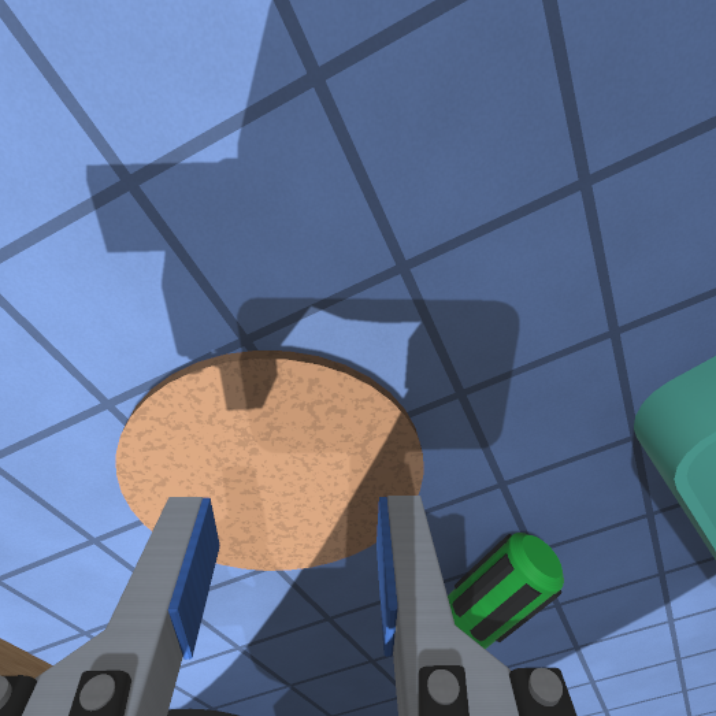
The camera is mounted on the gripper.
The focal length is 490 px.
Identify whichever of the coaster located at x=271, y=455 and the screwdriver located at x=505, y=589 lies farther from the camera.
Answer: The screwdriver.
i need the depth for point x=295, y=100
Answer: Roughly 0.097 m.
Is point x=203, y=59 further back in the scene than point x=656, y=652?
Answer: No.
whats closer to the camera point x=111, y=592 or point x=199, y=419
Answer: Point x=199, y=419.
